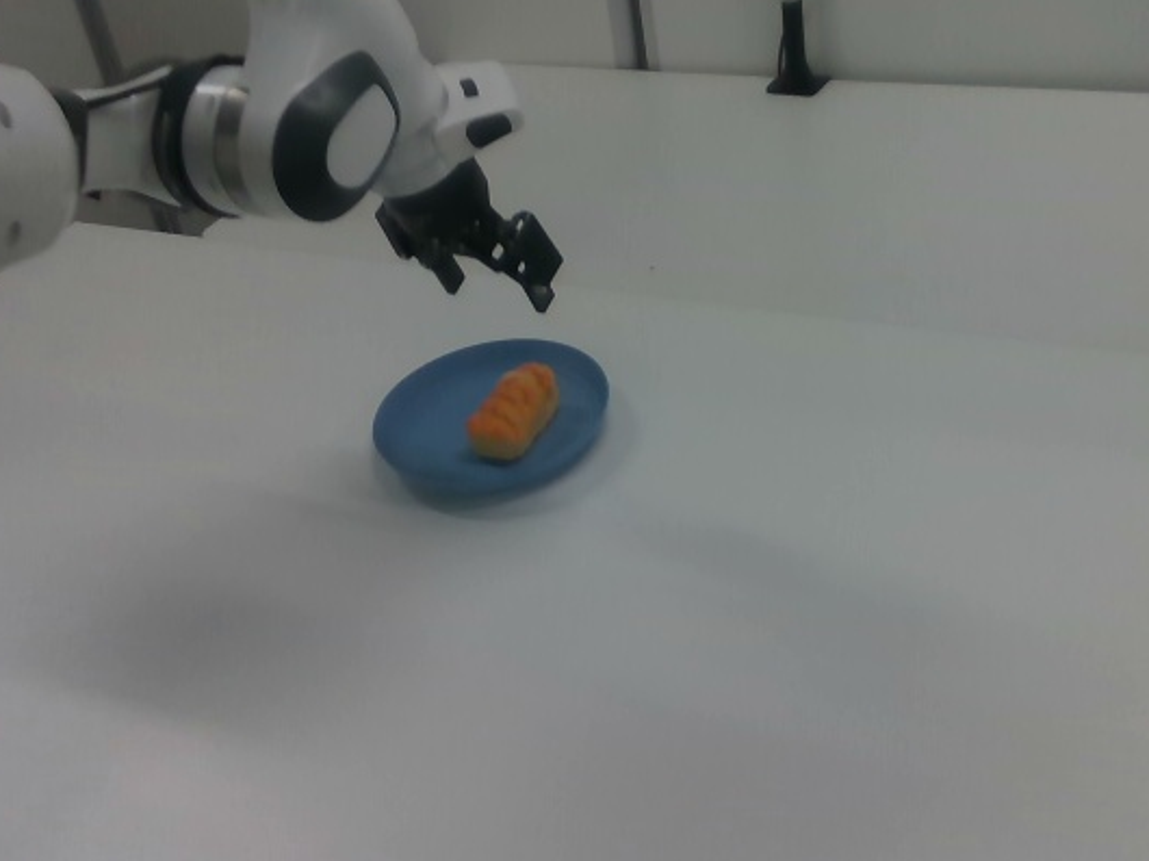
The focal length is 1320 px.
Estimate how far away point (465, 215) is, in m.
0.98
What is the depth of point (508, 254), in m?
1.03
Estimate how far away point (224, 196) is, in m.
0.83
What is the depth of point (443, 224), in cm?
97.5
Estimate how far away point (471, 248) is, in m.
1.01
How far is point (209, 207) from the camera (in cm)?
85.5
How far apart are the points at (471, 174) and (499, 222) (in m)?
0.05
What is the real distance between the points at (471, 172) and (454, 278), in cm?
15.8
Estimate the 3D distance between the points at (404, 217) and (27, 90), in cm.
36.3
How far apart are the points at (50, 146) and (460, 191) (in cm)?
36.6
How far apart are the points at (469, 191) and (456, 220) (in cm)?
2.3
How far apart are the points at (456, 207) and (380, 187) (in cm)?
5.9
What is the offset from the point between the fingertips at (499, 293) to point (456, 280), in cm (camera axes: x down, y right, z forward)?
-1.2, -3.9, 1.6
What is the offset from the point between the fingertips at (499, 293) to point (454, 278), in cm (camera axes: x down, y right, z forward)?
-1.3, -4.0, 1.3
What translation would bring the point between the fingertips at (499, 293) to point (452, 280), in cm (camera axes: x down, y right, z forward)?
-1.1, -4.2, 1.1
